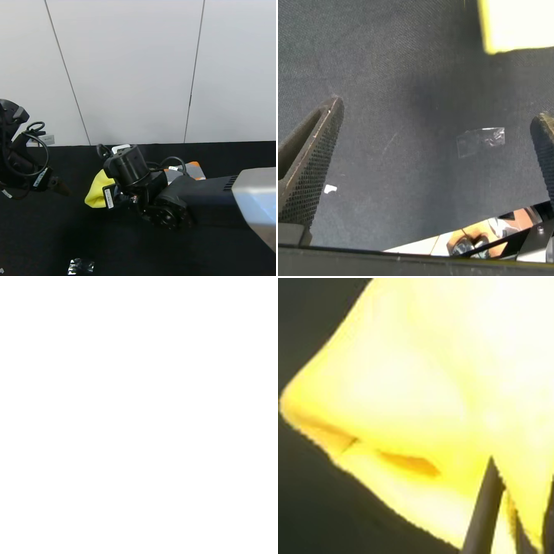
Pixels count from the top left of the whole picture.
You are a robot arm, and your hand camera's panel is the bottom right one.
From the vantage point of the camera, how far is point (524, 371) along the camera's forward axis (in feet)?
0.344

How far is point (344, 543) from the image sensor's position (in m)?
0.252

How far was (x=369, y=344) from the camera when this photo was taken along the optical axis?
152 millimetres

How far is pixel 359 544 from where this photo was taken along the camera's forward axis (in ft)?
0.820

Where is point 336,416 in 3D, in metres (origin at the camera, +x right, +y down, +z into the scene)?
(-0.021, 0.000, 0.157)

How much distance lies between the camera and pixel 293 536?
262mm

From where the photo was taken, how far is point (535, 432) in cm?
9.9

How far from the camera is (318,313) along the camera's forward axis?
0.961 ft

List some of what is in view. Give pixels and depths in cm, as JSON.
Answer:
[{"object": "folded yellow towel", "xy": [529, 346], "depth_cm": 10.6}]

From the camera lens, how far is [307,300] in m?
0.297
